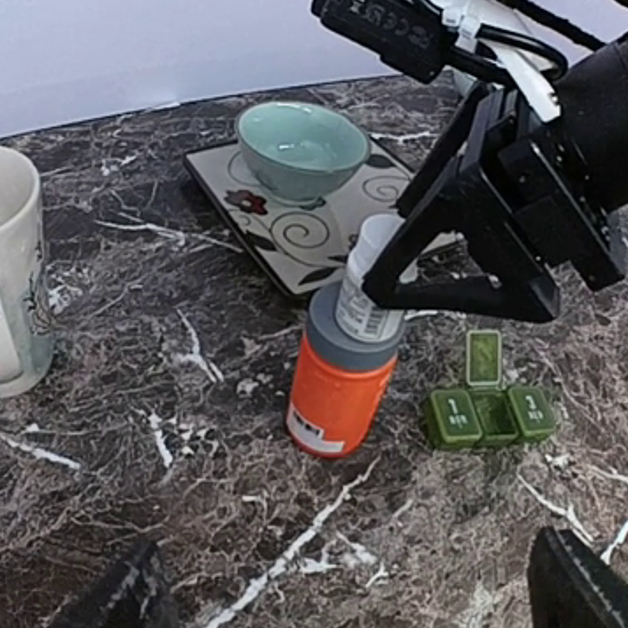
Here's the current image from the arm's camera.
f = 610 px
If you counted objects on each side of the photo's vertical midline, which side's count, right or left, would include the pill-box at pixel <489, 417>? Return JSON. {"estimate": "right"}
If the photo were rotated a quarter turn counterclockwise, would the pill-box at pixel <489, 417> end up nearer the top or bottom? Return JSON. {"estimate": "top"}
